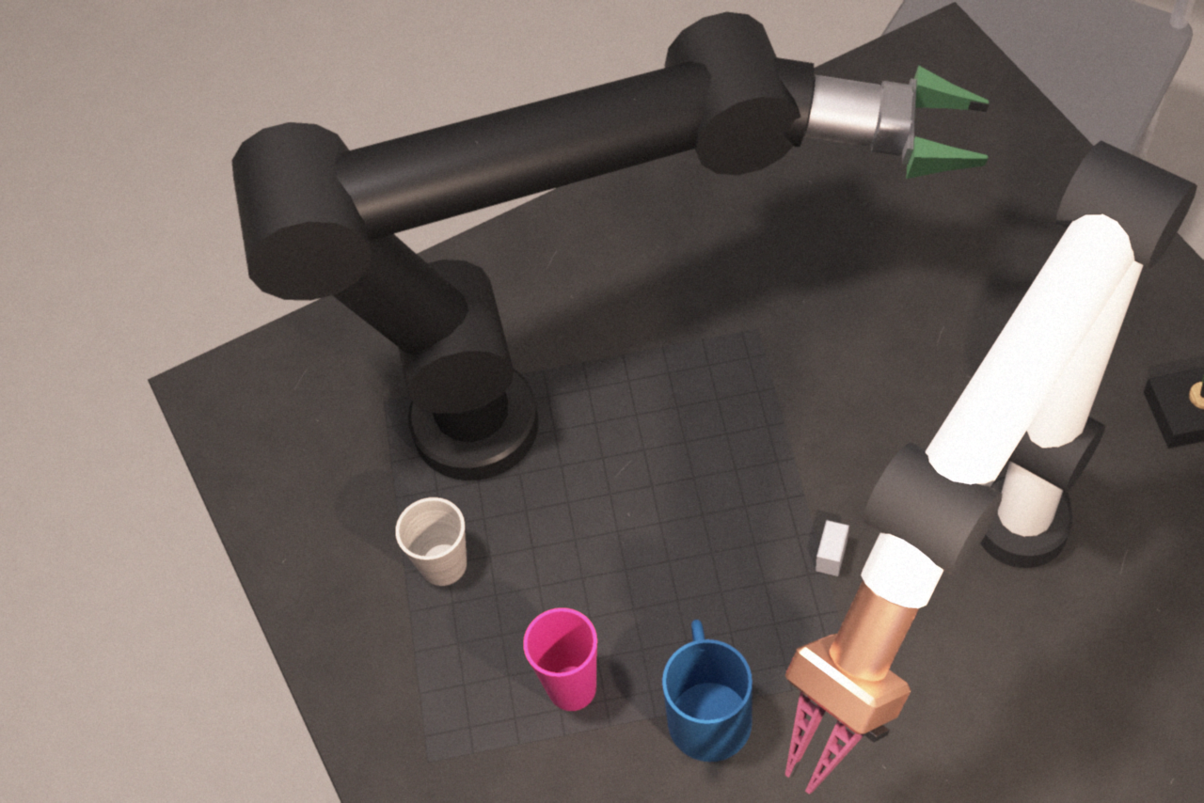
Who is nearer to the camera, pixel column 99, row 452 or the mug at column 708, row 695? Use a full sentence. Comparing how far pixel column 99, row 452 and the mug at column 708, row 695 are from the camera, the nearer is the mug at column 708, row 695.
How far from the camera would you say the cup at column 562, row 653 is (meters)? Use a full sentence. Relative to the camera, the cup at column 562, row 653 sits at a depth of 1.5m.
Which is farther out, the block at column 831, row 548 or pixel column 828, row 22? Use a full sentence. Looking at the block at column 831, row 548 and pixel column 828, row 22, the one further back is pixel column 828, row 22.
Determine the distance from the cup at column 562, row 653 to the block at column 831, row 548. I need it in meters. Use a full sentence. A straight line from the cup at column 562, row 653 to the block at column 831, row 548 would be 0.3m long.
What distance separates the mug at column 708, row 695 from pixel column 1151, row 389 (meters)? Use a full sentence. From the mug at column 708, row 695 to pixel column 1151, row 389 it is 0.6m.
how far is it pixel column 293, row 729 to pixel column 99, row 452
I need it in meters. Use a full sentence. The 3D distance between pixel column 293, row 729 and pixel column 99, row 452 comes to 0.7m.
